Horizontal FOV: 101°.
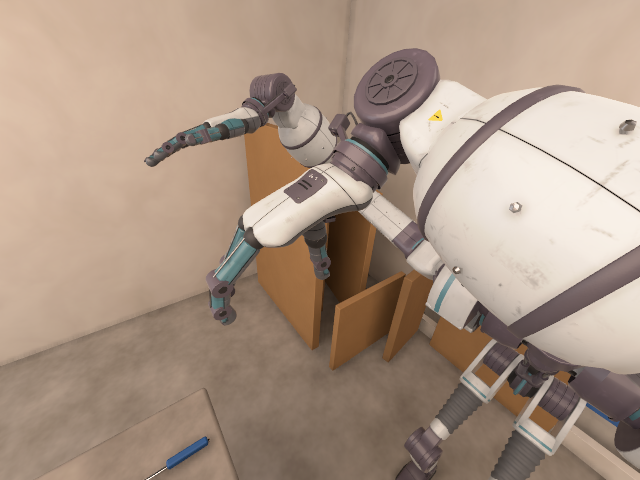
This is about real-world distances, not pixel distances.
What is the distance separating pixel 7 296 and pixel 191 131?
186.5cm

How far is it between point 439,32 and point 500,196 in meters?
1.825

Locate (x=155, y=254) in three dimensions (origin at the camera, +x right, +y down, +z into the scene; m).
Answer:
(-1.154, 0.102, 1.851)

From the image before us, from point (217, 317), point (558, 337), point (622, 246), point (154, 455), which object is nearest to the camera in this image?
point (622, 246)

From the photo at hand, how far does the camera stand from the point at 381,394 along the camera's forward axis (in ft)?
5.143

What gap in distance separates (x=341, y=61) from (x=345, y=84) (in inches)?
6.23

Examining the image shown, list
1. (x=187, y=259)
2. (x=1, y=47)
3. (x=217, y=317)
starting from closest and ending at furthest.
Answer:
(x=217, y=317)
(x=1, y=47)
(x=187, y=259)

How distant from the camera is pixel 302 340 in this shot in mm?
1864

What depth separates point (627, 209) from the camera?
0.114m

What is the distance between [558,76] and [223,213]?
2.033 meters

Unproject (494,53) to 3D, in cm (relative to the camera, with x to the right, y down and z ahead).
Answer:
(85.5, -91.4, 129.3)

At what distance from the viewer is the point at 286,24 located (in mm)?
1691

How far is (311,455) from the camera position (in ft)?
4.258

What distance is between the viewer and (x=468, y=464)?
129.7 cm

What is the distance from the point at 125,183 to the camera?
5.131ft

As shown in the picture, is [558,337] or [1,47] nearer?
[558,337]

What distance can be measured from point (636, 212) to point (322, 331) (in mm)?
1953

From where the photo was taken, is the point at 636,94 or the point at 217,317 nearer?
the point at 217,317

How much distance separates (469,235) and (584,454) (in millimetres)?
2000

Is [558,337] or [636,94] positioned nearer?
[558,337]

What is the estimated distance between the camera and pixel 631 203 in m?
0.114

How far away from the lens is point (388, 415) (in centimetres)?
147.1

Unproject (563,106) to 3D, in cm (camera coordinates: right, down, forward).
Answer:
(13.3, -7.3, 14.4)
